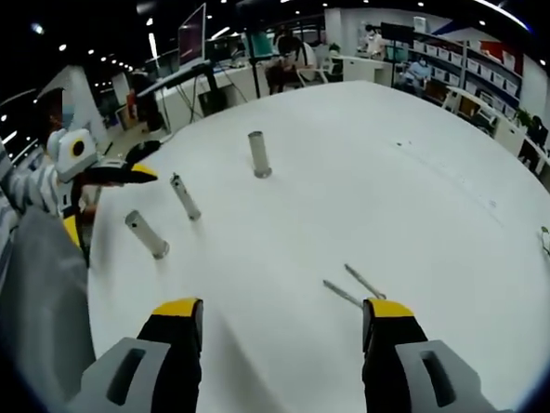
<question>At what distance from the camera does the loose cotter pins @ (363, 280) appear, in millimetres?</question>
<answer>156 mm</answer>
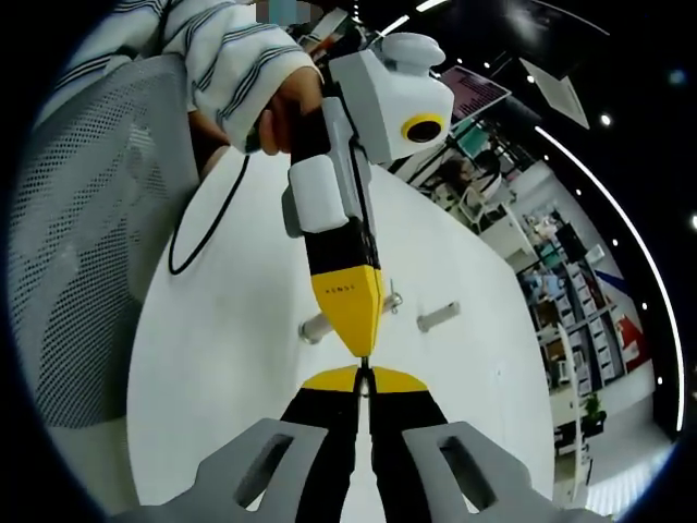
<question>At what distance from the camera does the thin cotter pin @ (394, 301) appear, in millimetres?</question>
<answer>215 mm</answer>
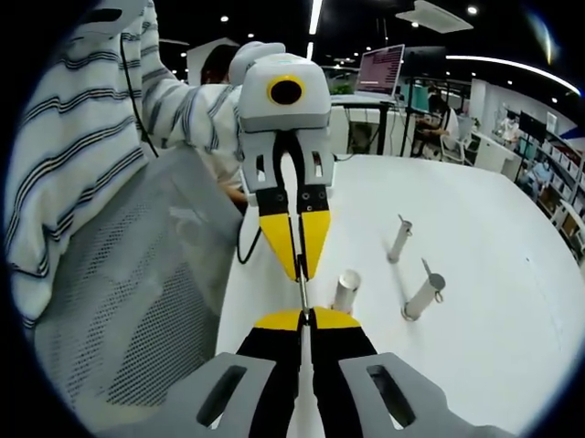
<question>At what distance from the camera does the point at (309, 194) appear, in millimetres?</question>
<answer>139 mm</answer>
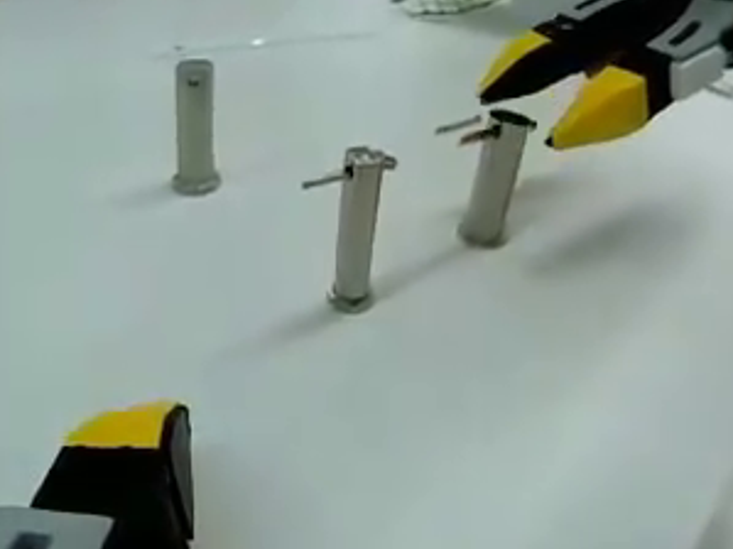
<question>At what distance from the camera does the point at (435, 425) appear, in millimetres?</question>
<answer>165 mm</answer>
